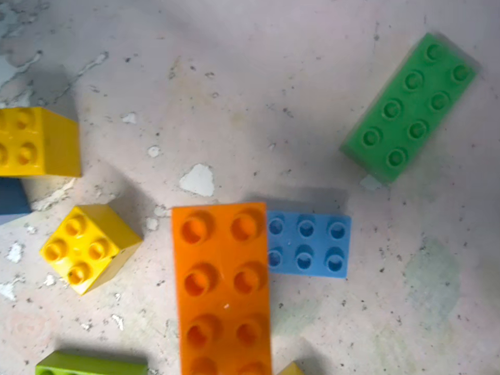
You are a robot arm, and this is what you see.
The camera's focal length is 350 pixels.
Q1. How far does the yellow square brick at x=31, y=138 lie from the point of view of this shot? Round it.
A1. 18 cm.

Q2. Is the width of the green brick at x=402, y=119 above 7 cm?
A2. No.

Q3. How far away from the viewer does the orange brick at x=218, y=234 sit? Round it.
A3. 11 cm.

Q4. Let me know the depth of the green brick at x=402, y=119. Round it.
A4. 18 cm.

